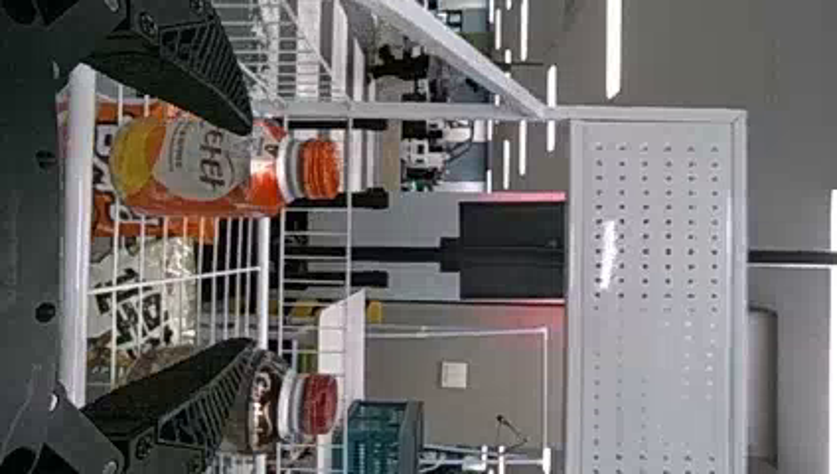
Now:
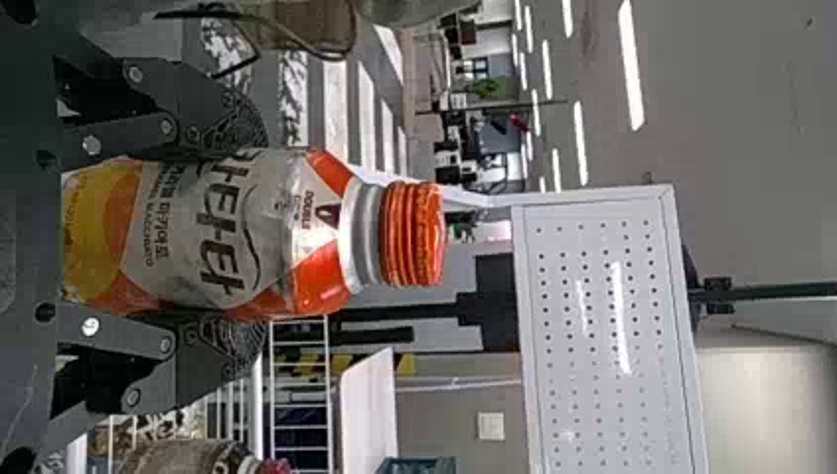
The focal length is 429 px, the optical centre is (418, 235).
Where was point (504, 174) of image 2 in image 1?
[469, 135]
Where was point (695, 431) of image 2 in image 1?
[737, 367]
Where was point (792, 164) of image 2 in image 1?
[760, 142]
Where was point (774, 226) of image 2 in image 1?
hidden
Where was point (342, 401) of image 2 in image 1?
[320, 340]
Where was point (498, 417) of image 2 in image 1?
[461, 366]
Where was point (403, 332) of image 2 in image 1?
[377, 276]
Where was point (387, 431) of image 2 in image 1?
[357, 373]
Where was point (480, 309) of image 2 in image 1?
[461, 256]
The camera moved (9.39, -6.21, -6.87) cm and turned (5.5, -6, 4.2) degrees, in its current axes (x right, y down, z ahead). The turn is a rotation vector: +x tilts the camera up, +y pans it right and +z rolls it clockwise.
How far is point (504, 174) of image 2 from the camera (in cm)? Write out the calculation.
Same point in image 1: (469, 135)
Lens distortion: small
With the camera's turn undone = (469, 135) rotated by (-5.5, 6, -4.2) degrees = (508, 171)
Parallax in x = 508 − 504 = 4 px, too small to triangulate
Depth by eye ≈ 806.2 cm
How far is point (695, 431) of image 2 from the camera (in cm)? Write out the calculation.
Same point in image 1: (737, 367)
Lens distortion: small
With the camera's turn undone = (737, 367) rotated by (-5.5, 6, -4.2) degrees = (838, 400)
Parallax in x = 838 − 695 = 143 px
Pixels from centre = 838 − 418 = 420 px
Depth = (focal length × move right − pixels from centre × move ahead) ÷ parallax = (429 × 9.39 − 420 × (-6.87)) ÷ 143 = (4028.31 − (-2885.4)) ÷ 143 = 6913.71 ÷ 143 = 48.3 cm
